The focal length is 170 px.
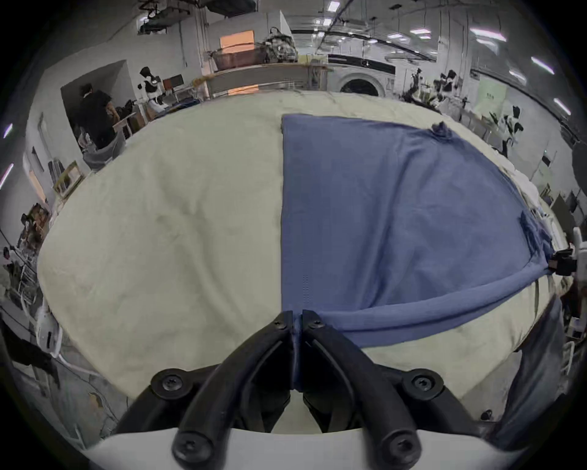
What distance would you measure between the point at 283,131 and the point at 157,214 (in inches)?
9.66

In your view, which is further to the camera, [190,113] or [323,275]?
[190,113]

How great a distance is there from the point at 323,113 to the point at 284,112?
0.320 ft

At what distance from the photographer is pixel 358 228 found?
19.4 cm

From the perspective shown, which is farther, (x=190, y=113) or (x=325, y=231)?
(x=190, y=113)

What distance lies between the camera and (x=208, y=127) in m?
0.326

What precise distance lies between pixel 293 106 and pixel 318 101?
130mm

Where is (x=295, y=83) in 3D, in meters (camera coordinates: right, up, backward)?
(0.016, 1.197, -1.033)

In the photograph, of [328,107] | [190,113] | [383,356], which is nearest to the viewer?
[383,356]

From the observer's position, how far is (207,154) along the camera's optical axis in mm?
241

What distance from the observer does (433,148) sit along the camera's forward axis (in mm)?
280

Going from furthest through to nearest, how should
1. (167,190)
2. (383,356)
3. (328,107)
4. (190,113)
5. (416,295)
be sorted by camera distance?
(190,113), (328,107), (167,190), (416,295), (383,356)

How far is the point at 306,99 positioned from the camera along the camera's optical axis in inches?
18.86

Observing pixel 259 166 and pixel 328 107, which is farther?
pixel 328 107

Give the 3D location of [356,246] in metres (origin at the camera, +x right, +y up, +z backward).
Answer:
(0.069, -0.012, -0.184)

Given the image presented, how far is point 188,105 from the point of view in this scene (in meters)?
0.620

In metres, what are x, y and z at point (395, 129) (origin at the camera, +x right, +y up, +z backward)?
(0.231, 0.242, -0.305)

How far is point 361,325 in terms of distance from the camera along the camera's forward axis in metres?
0.144

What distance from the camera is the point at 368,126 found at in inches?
11.85

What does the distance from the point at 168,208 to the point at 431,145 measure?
51.9cm

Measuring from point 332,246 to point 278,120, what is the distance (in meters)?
0.309

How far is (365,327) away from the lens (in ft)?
0.471

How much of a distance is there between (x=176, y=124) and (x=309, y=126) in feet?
1.505
